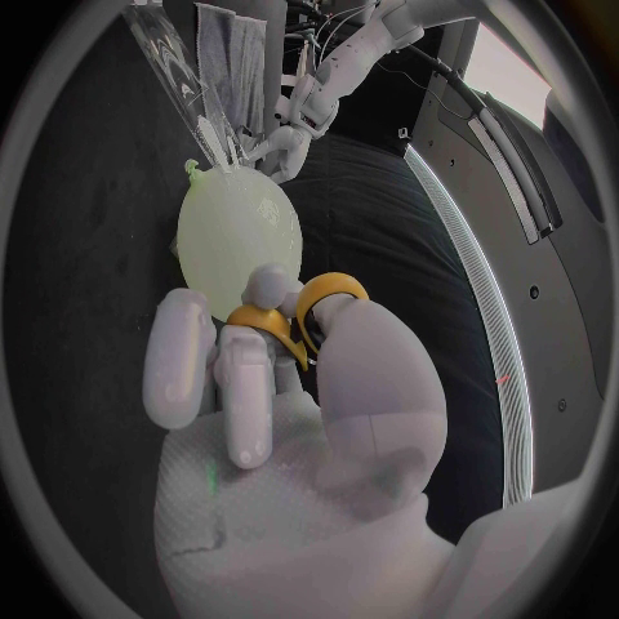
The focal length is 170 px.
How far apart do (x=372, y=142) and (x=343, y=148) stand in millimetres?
767

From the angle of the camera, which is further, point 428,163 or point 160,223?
point 428,163

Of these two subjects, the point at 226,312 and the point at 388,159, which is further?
the point at 388,159

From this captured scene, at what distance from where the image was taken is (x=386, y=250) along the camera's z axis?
108.7 cm

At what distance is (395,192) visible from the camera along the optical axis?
149.1 cm

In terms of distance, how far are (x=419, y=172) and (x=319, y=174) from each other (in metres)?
1.624

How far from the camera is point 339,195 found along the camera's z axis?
1.256 meters

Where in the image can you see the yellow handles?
(303,306)

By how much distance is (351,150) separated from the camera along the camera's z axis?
5.848 ft

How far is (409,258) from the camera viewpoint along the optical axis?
43.53 inches

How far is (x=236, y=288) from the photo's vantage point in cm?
16.7

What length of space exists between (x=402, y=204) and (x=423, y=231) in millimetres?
304

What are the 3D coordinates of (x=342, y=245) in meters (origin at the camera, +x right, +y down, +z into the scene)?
(0.230, -0.308, 1.021)

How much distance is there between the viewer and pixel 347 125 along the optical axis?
192.1 cm

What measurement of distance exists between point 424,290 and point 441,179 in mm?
1439

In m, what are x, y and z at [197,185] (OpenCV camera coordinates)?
(-0.105, -0.098, 0.136)

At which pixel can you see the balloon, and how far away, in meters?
(239, 231), 0.151 meters

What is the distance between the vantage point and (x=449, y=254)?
1.260 m

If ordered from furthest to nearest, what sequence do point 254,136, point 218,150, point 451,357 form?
point 451,357 → point 254,136 → point 218,150
